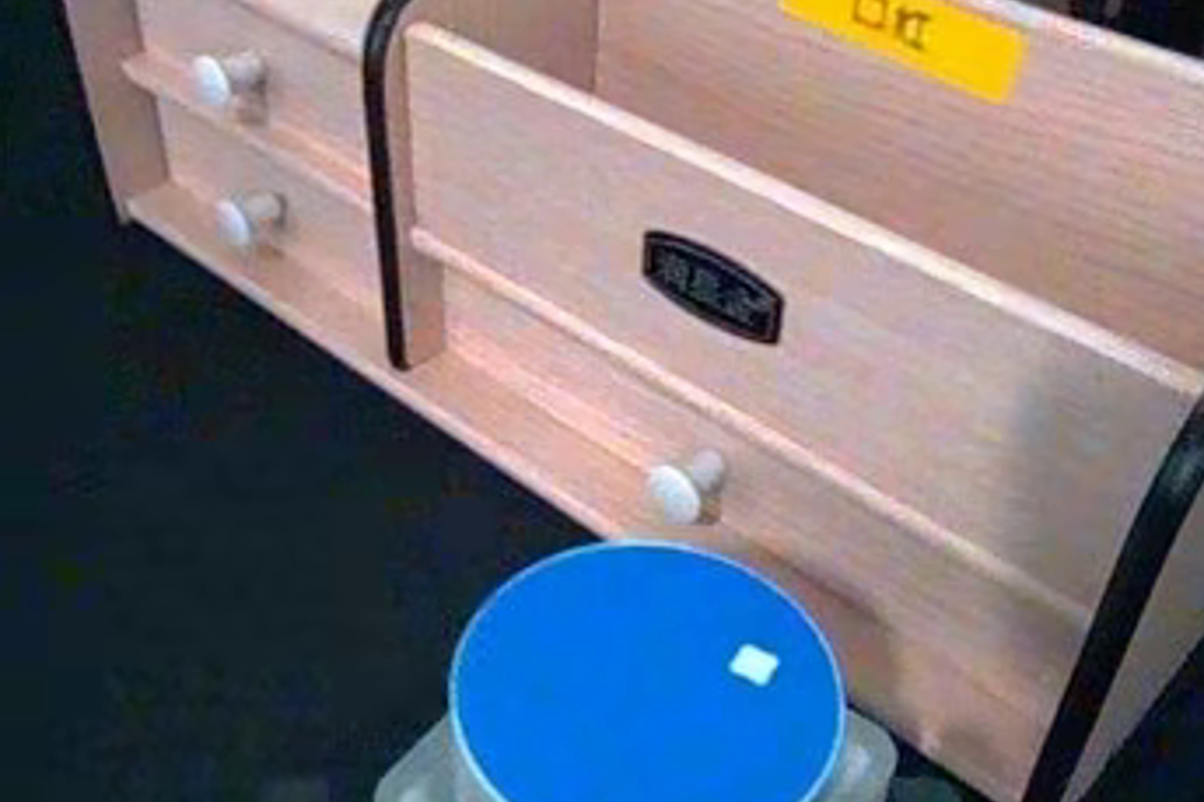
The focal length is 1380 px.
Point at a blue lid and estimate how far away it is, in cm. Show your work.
Location: (642, 684)
Edge pixels: (453, 700), (841, 700)
Apparent size = 841 − 453 = 388 px
Actual size ≈ 5.2 cm
Distance = focal length × actual size / apparent size = 1380 × 5.2 / 388 = 18.5 cm
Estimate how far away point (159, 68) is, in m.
0.341
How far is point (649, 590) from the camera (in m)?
0.200
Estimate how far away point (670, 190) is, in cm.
23.3
